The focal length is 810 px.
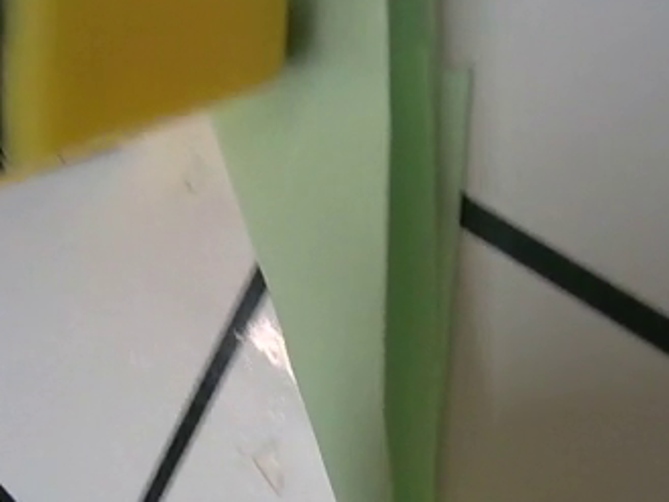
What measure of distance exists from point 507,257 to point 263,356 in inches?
1.61

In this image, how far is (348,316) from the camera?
0.114 m

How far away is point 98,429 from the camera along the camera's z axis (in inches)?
5.64

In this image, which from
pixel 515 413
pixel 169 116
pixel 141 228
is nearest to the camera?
pixel 169 116

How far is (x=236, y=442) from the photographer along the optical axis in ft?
0.422

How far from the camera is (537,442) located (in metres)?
0.106

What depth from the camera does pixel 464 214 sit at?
0.108 m

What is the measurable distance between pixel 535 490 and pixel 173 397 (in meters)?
0.060

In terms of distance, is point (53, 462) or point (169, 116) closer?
point (169, 116)

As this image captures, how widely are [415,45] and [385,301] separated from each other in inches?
1.32

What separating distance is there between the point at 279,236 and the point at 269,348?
0.059 feet

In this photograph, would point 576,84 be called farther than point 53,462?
No

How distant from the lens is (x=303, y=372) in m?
0.120

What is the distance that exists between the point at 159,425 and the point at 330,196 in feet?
0.175

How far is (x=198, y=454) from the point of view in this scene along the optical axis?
0.132 meters

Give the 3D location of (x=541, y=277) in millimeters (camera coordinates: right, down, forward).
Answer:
(25, 3, 105)

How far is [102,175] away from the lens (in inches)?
5.43

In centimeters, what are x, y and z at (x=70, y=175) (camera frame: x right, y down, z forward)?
(-4.8, -1.4, 14.2)

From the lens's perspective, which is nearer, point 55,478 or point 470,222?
point 470,222

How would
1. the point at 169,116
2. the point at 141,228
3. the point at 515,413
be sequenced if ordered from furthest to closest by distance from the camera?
the point at 141,228
the point at 515,413
the point at 169,116

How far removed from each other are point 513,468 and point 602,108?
4.7 cm

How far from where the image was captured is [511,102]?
0.343ft

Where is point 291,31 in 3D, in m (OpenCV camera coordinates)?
(-0.006, -0.030, 0.112)
